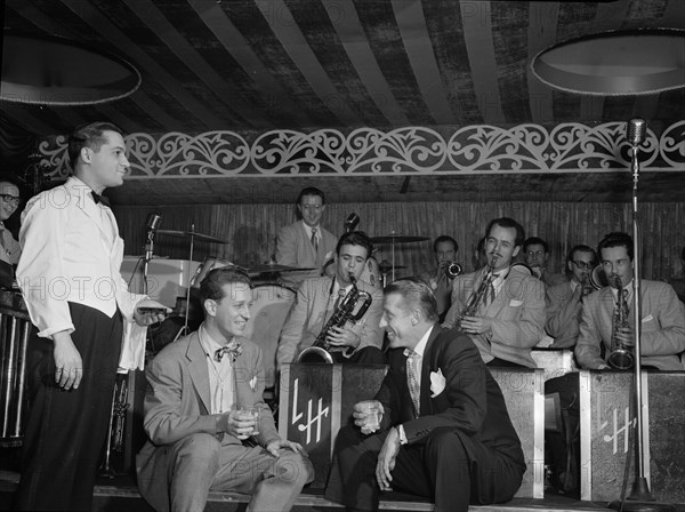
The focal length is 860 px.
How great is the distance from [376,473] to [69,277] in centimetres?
145

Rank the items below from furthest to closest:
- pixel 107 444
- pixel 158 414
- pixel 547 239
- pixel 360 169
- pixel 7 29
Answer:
pixel 547 239, pixel 360 169, pixel 7 29, pixel 107 444, pixel 158 414

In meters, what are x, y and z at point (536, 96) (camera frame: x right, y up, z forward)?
(1.53, 1.26, 6.80)

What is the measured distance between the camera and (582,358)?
516cm

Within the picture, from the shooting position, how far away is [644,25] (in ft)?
17.9

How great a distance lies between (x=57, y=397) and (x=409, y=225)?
6553 mm

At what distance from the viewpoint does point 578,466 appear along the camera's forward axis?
167 inches

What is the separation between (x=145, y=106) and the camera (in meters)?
7.31

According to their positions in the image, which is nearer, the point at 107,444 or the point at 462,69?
the point at 107,444

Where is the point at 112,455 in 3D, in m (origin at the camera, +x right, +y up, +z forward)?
(-1.34, -1.16, 5.02)

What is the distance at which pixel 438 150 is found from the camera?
7617mm

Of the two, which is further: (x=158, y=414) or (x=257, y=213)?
(x=257, y=213)

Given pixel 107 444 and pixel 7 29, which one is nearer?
pixel 107 444

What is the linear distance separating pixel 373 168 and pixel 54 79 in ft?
9.11

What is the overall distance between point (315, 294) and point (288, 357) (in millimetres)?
483

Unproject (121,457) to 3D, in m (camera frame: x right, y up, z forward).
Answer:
(-1.26, -1.15, 4.93)

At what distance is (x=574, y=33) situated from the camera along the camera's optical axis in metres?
5.55

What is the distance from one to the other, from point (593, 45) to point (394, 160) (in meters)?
2.10

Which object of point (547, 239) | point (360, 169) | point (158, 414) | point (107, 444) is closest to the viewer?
point (158, 414)

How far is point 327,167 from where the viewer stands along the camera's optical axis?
304 inches

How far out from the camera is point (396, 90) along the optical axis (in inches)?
266

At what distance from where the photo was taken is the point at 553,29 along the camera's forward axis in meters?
5.45

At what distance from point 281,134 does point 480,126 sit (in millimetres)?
1794
